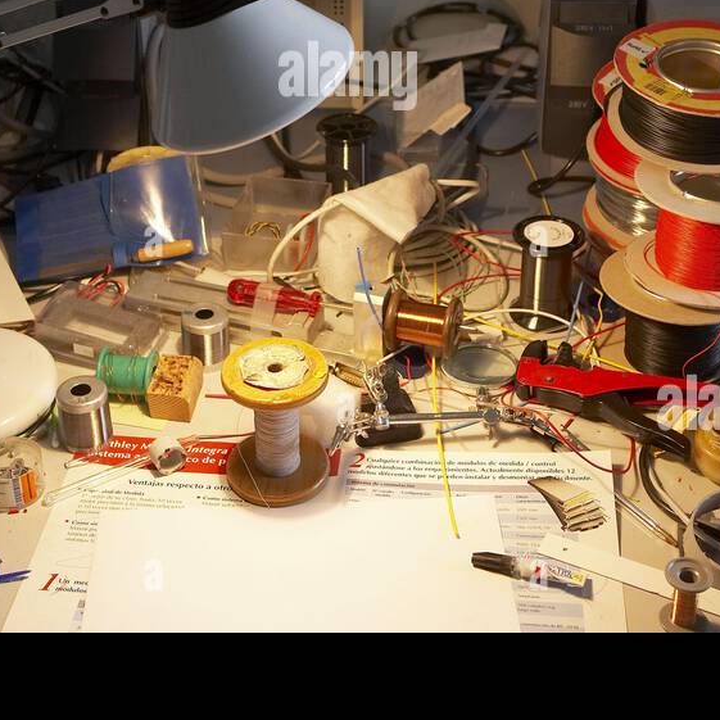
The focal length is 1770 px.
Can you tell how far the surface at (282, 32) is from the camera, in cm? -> 121.6 cm
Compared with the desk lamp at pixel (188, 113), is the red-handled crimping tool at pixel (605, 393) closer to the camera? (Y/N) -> N
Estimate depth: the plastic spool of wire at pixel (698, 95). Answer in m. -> 1.403 m
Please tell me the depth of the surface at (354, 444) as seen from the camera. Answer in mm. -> 1424 mm
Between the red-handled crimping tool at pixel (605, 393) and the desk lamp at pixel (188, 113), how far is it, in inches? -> 17.9 in
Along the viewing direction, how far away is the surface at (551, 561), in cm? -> 132.1 cm
